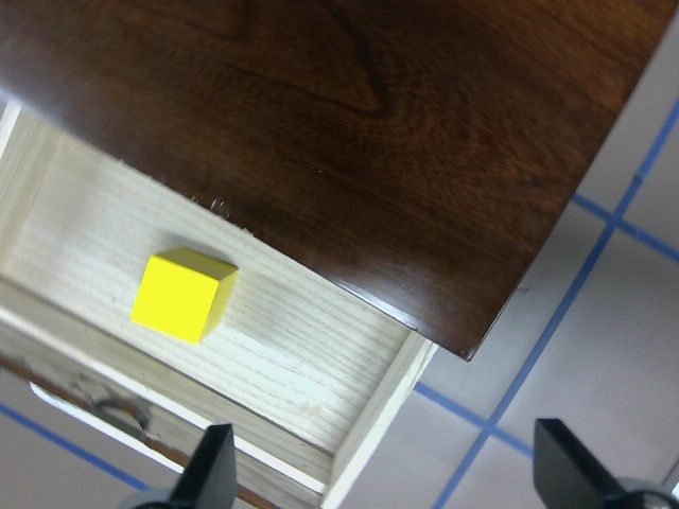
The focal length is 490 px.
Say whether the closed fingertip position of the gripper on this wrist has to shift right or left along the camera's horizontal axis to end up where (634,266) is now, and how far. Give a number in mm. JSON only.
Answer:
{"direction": "right", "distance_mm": 271}

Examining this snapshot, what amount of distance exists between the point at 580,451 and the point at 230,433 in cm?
9.4

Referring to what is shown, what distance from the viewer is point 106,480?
19.88 inches

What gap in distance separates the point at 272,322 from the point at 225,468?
0.852 ft

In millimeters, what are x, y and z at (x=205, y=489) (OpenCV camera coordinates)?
(-33, 56, 116)

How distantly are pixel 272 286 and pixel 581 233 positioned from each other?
0.986 feet

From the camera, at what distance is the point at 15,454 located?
1.654ft

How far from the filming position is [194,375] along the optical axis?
0.402 meters

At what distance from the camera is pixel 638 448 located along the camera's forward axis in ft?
1.602

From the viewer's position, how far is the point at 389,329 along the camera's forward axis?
15.62 inches

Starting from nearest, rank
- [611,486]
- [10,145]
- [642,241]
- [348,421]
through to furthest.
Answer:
[611,486], [10,145], [348,421], [642,241]

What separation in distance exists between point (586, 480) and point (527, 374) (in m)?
0.407

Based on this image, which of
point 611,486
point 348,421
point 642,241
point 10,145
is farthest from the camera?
point 642,241

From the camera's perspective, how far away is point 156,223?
38.9cm

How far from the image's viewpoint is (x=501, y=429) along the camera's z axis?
0.495 metres

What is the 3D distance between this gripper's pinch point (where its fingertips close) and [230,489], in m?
0.049

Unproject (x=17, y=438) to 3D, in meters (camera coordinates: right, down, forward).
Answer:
(-0.336, 0.191, 0.502)

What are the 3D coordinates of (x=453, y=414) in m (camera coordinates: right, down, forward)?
(0.110, 0.161, 0.493)

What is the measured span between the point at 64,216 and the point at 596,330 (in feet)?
1.630

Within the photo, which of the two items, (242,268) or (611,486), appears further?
(242,268)

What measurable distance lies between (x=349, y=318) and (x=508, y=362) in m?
0.195

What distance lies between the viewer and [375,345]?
1.307 feet

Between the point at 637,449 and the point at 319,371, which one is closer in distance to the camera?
the point at 319,371

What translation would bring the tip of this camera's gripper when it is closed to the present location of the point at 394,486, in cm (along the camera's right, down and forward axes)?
(3.9, 17.9, 33.9)

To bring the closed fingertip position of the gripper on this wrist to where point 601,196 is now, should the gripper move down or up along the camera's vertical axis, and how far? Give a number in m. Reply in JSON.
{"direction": "up", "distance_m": 0.113}

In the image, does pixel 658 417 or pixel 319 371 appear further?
pixel 658 417

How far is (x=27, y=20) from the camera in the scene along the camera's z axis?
263 mm
